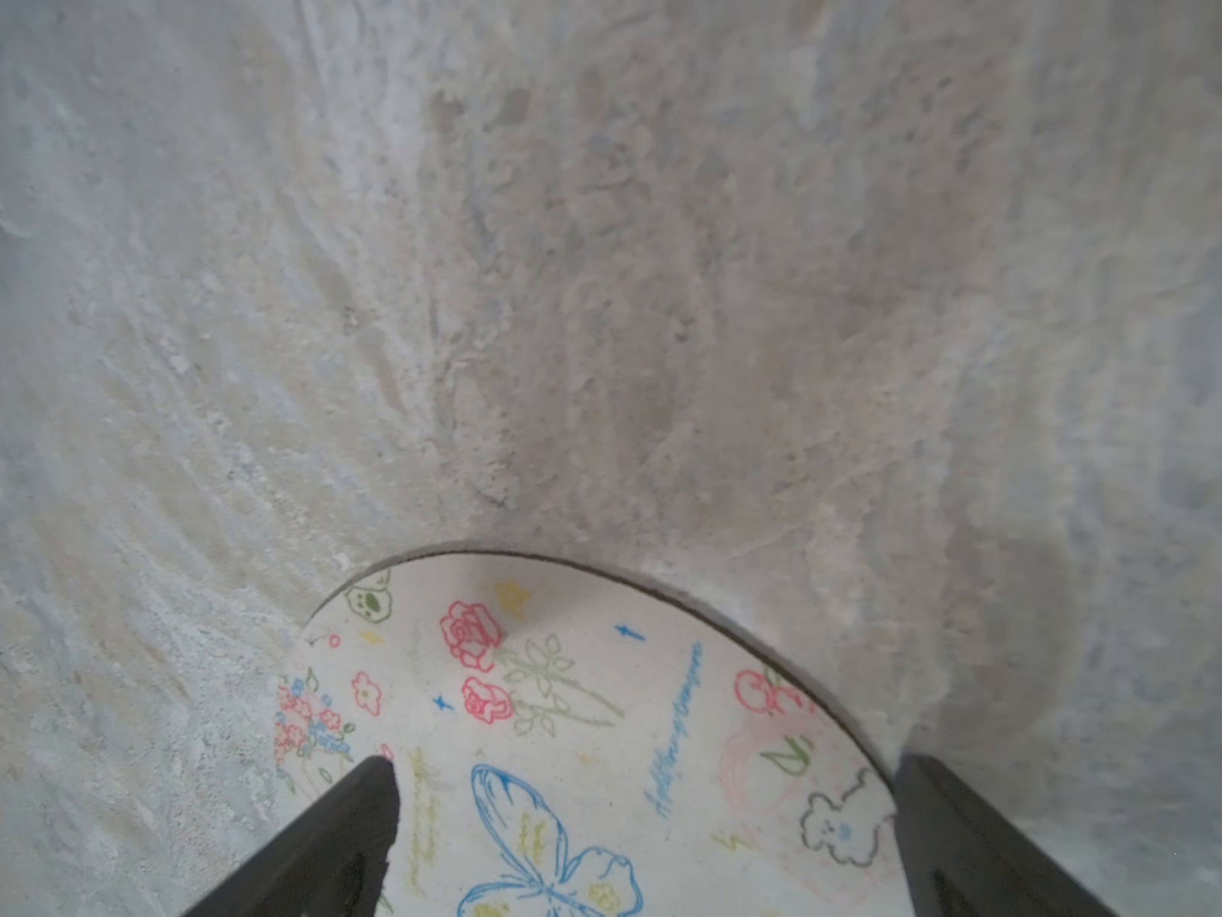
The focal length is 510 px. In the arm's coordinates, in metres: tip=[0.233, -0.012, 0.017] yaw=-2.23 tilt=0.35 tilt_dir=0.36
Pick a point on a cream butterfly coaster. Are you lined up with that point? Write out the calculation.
Cream butterfly coaster: at (583, 716)
Where the gripper would land: (663, 737)
Gap right in the image ≈ -0.017 m
Gap up in the image ≈ 0.001 m
Image right, in the arm's axes = (cos(yaw), sin(yaw)) = (cos(-2.23), sin(-2.23)) = (-0.612, -0.790)
Image up, in the arm's axes = (-sin(yaw), cos(yaw)) = (0.790, -0.612)
Move = gap right × image right + gap up × image up = -0.017 × (-0.612, -0.790) + 0.001 × (0.790, -0.612) = (0.011, 0.013) m
New position = tip + move = (0.233, -0.012) + (0.011, 0.013) = (0.244, 0.001) m
Distance to move = √(0.011² + 0.013²) = 0.017 m
Lined up (within 0.02 m)? 0.017 < 0.02, so yes
